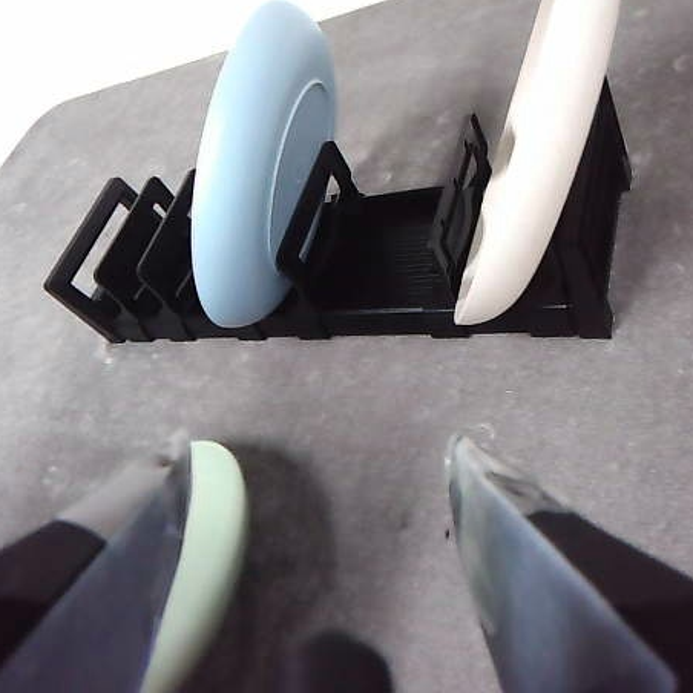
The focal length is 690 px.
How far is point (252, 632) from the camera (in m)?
0.367
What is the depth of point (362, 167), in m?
0.559
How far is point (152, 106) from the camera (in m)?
0.834
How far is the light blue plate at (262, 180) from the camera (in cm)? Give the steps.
Physical size ≈ 18.3 cm
Edges: (212, 322), (302, 11)
Apparent size = √((302 − 212)² + (322 − 11)²) = 324 px
Depth = focal length × physical size ÷ apparent size = 690 × 18.3 ÷ 324 = 39.0 cm
